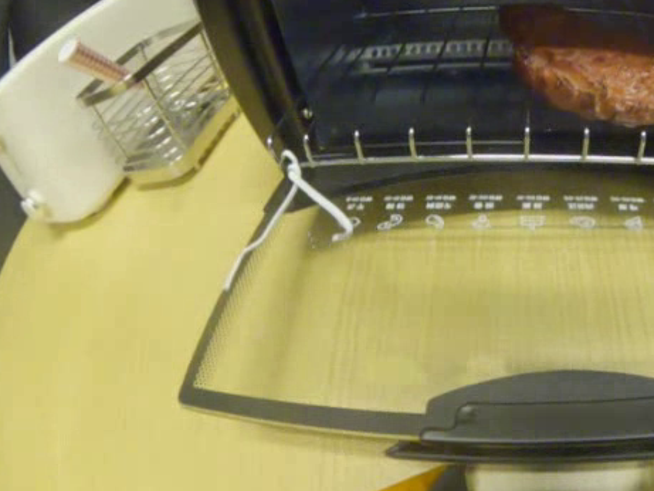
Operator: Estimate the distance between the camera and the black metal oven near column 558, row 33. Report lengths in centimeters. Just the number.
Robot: 15.7
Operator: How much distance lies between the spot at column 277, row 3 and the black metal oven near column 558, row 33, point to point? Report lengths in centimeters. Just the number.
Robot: 12.9
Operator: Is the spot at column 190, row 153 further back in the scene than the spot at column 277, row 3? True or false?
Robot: True.
